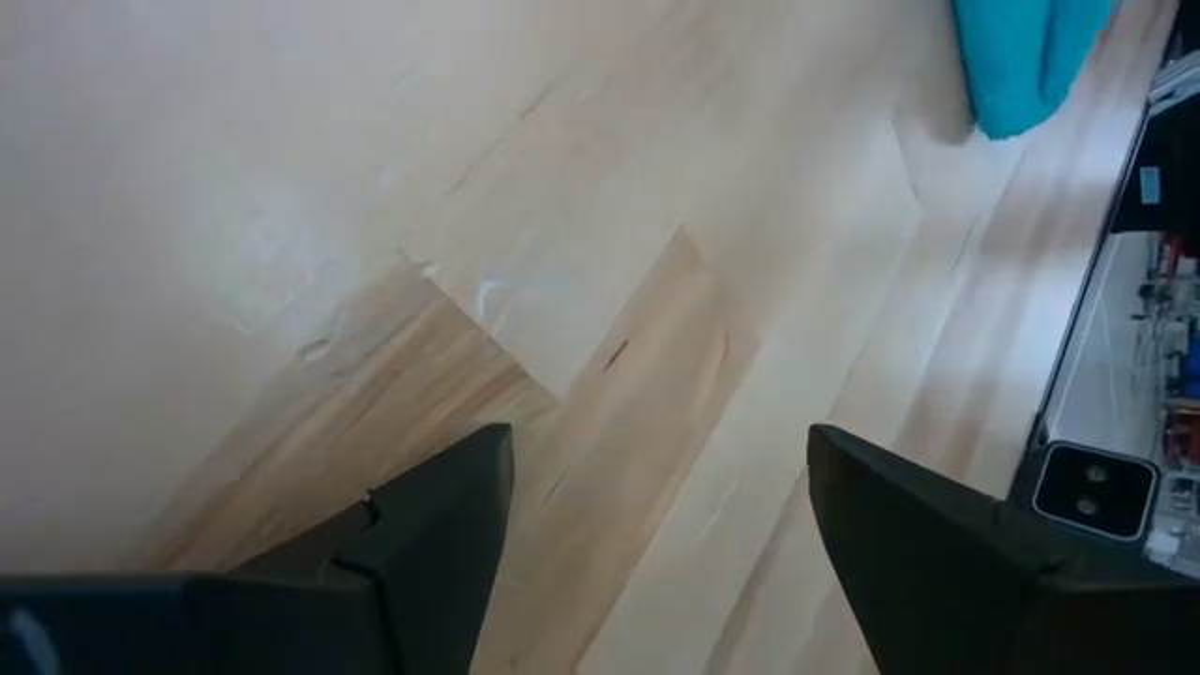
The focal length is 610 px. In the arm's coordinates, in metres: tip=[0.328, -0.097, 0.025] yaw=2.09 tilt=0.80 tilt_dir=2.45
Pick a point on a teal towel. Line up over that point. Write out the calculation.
Teal towel: pixel (1022, 55)
Going straight down, the gripper lands at: (592, 431)
Offset right in the picture ≈ 0.166 m
Offset up in the picture ≈ 0.107 m
Picture right, in the arm's axes = (cos(yaw), sin(yaw)) = (cos(2.09), sin(2.09)) = (-0.496, 0.868)
Picture up, in the arm's axes = (-sin(yaw), cos(yaw)) = (-0.868, -0.496)
Move = offset right × picture right + offset up × picture up = 0.166 × (-0.496, 0.868) + 0.107 × (-0.868, -0.496) = (-0.175, 0.091) m
Target = tip + move = (0.328, -0.097) + (-0.175, 0.091) = (0.153, -0.006) m
Distance to move = √((-0.175)² + 0.091²) = 0.197 m
Lined up already (within 0.02 m)? 0.197 ≥ 0.02, so no
